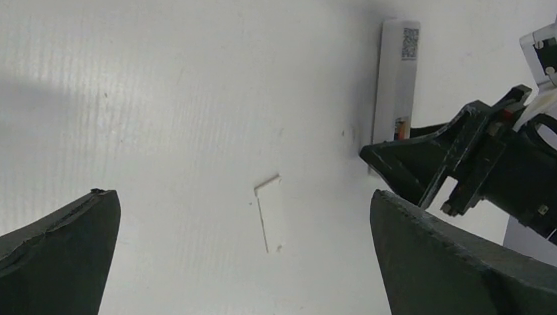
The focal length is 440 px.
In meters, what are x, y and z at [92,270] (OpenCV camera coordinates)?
(-0.054, 0.033, 0.122)

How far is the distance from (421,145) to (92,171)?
0.825 ft

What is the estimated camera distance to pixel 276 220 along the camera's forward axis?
0.353m

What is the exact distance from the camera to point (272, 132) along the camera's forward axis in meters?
0.330

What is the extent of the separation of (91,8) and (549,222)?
0.326 m

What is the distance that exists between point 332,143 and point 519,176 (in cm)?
14.2

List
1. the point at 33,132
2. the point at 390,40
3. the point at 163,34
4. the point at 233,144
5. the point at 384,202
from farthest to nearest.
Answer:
the point at 390,40, the point at 233,144, the point at 163,34, the point at 33,132, the point at 384,202

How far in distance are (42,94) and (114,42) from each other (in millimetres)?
48

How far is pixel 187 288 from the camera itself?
0.303 m

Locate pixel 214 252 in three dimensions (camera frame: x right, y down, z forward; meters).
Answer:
(-0.047, 0.069, 0.314)

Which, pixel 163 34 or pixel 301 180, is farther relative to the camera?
pixel 301 180

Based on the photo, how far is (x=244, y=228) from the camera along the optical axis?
33.0cm

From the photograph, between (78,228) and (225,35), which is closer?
(78,228)

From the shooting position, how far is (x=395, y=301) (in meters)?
0.129

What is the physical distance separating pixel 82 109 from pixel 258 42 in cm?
13.1

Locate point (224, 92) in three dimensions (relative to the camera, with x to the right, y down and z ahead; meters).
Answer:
(-0.037, -0.044, 0.292)

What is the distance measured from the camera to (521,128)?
1.049ft

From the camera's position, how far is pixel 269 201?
34.3cm

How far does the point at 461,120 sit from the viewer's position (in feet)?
1.058

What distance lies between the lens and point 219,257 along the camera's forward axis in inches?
12.55

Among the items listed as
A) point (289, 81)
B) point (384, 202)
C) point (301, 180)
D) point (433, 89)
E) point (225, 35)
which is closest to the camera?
point (384, 202)

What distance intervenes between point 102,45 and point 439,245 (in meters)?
0.201

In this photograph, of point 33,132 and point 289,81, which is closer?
point 33,132
